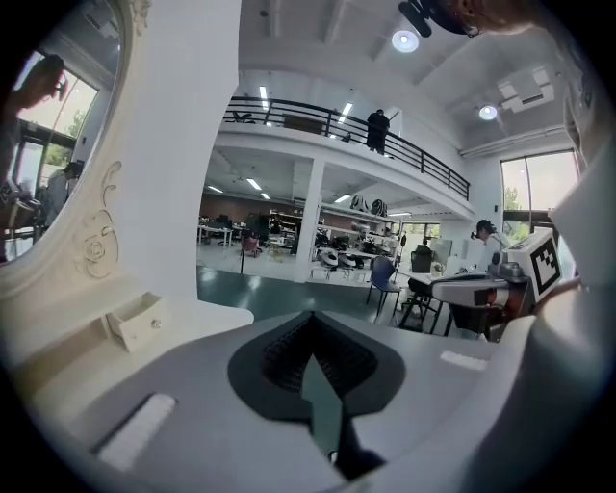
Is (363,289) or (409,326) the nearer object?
(409,326)

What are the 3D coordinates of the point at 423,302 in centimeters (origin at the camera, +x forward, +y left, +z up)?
(202.2, -196.7, -102.6)

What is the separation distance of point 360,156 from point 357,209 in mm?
1030

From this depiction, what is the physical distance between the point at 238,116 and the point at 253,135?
0.90m

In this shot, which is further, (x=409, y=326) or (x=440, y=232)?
(x=440, y=232)

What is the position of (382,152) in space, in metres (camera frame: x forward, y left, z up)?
(2.686, -1.595, 1.991)

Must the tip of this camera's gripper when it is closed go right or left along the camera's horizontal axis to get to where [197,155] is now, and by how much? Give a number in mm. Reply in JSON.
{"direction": "left", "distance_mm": 587}

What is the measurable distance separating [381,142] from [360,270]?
290.1 centimetres

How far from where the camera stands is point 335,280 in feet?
10.82

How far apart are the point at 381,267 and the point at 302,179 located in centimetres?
297.3

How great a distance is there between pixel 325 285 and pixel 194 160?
9.157 feet

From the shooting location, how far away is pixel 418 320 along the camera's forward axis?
173.5 cm

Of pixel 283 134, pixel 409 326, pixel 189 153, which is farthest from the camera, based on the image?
pixel 283 134

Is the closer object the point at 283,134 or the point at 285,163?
the point at 283,134

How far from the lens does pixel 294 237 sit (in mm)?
4926

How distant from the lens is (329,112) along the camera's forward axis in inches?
94.64

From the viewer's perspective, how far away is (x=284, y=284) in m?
2.62

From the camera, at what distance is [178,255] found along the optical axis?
0.58m

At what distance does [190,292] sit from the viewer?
0.70 meters

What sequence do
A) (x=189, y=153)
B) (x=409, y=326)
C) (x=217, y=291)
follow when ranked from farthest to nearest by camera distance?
(x=217, y=291) > (x=409, y=326) > (x=189, y=153)

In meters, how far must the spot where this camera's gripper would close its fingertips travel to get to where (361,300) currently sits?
2.55

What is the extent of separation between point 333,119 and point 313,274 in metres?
3.57

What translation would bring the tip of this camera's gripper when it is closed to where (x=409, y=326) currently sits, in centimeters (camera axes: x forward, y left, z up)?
(146.9, -134.1, -107.8)

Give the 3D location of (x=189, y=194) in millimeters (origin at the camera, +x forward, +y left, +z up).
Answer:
(597, 615, 247)

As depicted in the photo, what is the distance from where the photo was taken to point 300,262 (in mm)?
2685

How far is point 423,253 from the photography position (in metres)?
2.16

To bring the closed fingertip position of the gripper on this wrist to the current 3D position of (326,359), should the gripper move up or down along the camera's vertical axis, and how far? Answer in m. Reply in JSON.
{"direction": "down", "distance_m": 0.025}
